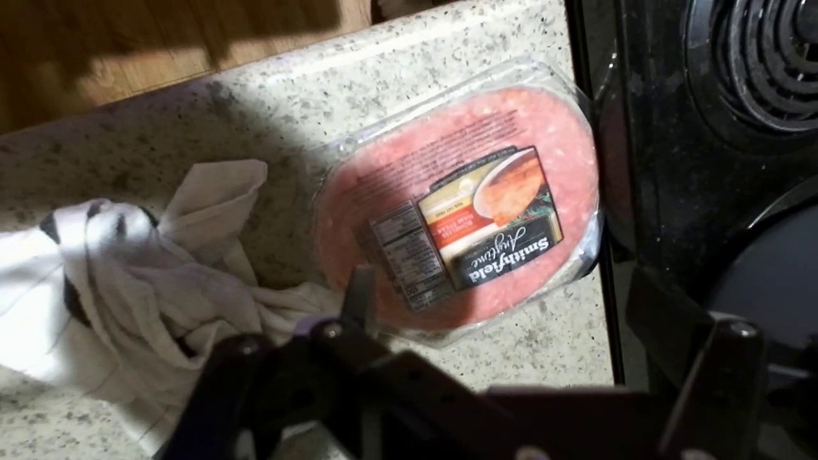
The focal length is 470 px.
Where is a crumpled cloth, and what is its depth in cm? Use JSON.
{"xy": [141, 275], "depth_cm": 26.0}
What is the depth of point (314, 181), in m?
0.319
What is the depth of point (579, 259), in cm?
38.4
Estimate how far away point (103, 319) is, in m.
0.255
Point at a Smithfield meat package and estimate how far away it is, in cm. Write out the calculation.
Pixel: (457, 207)
Opposite edges: (324, 273), (594, 147)
Apparent size = √((594 − 324)² + (273 − 147)²) = 298 px
True size ≈ 22.0 cm
Depth = focal length × true size ÷ apparent size = 470 × 22.0 ÷ 298 = 34.7 cm
